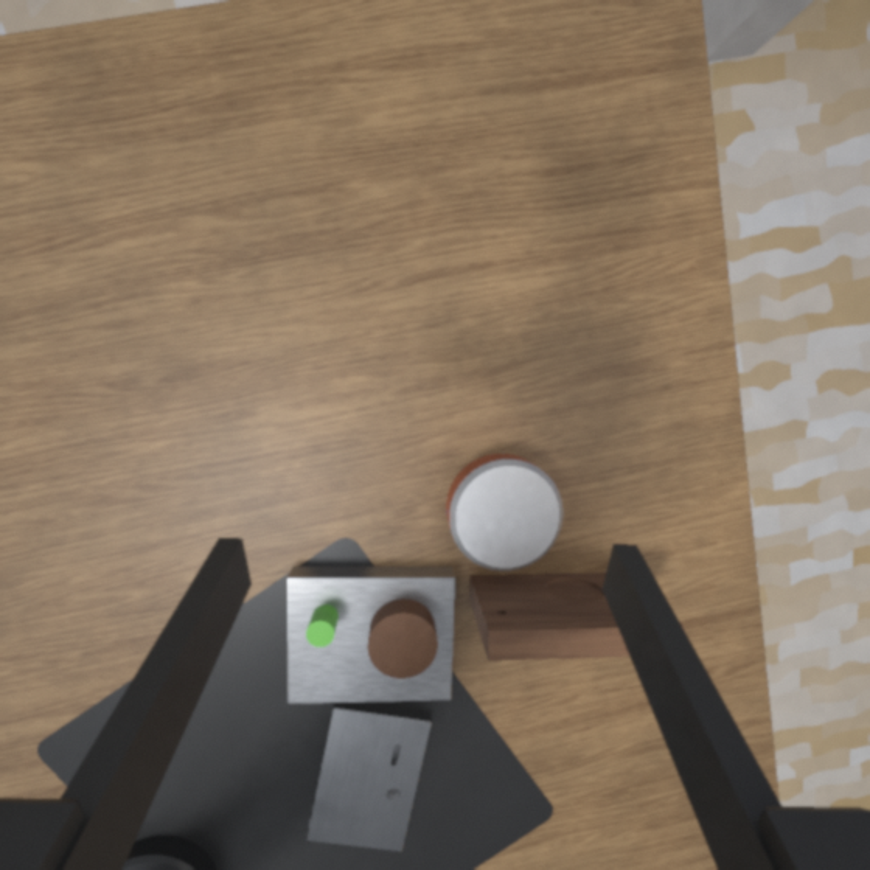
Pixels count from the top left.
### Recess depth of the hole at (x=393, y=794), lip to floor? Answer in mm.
About 6 mm

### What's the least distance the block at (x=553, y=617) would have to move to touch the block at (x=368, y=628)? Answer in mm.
About 15 mm

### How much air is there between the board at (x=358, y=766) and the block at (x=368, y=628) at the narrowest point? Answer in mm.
About 12 mm

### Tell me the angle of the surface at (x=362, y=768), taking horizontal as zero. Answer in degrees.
About 0°

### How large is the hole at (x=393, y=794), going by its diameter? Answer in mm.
About 12 mm

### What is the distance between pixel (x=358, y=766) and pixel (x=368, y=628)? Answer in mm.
About 126 mm

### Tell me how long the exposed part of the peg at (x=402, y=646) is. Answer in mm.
About 23 mm

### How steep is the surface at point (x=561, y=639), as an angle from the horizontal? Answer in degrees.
About 0°

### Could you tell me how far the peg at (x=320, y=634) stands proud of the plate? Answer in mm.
About 25 mm

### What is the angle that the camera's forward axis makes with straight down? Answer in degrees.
About 9°

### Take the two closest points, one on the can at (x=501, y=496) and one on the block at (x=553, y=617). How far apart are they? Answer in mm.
About 16 mm

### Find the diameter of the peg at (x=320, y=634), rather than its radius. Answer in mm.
About 20 mm

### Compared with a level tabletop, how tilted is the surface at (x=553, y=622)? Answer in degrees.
About 89°

